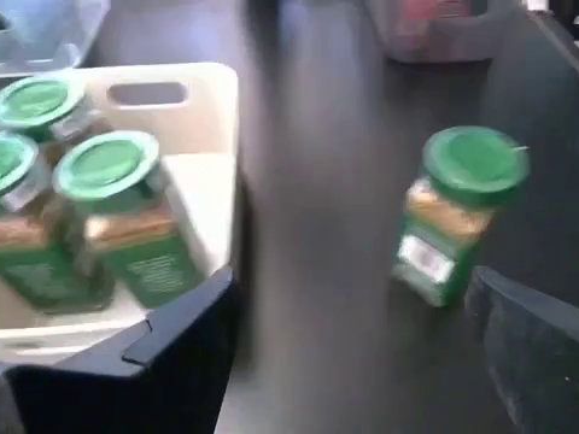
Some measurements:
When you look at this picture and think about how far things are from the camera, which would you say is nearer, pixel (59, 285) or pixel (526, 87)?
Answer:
Pixel (59, 285)
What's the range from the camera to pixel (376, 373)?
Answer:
8.8 inches
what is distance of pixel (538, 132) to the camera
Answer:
13.7 inches
